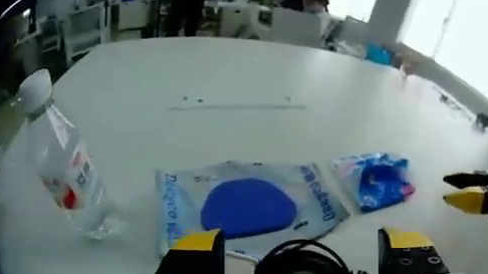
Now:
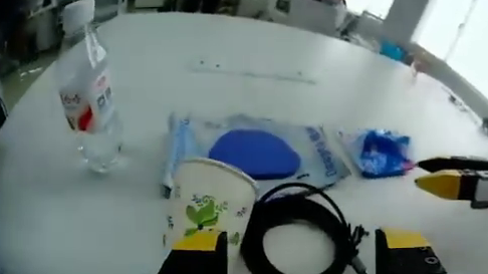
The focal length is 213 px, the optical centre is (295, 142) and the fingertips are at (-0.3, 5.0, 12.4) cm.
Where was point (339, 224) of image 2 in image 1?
[342, 270]
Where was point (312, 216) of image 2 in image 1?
[314, 267]
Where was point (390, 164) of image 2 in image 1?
[388, 192]
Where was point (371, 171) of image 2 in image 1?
[370, 204]
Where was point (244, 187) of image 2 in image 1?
[242, 265]
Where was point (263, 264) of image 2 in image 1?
out of view
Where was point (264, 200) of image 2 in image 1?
[265, 259]
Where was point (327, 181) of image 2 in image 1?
[326, 226]
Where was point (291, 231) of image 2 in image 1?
out of view
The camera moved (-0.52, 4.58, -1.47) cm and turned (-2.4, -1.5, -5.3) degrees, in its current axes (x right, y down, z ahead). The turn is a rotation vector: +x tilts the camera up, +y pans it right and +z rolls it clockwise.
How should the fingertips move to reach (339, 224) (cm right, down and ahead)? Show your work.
In image 1: (342, 270)
Lens distortion: too large to triangulate
Depth ≈ 21.4 cm
Right of the camera ≈ 4.8 cm
Down from the camera ≈ 8.8 cm
From the fingertips = (right, down, depth) - fingertips = (4.8, 8.8, 21.4) - (-0.3, 5.0, 12.4) = (5.1, 3.8, 9.0) cm
Between the fingers? no
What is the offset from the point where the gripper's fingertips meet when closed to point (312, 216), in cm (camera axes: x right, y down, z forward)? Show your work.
In image 1: (314, 267)
Lens distortion: too large to triangulate
Depth ≈ 21.4 cm
Right of the camera ≈ 1.8 cm
Down from the camera ≈ 7.7 cm
From the fingertips = (right, down, depth) - fingertips = (1.8, 7.7, 21.4) - (-0.3, 5.0, 12.4) = (2.1, 2.7, 9.0) cm
Between the fingers? no
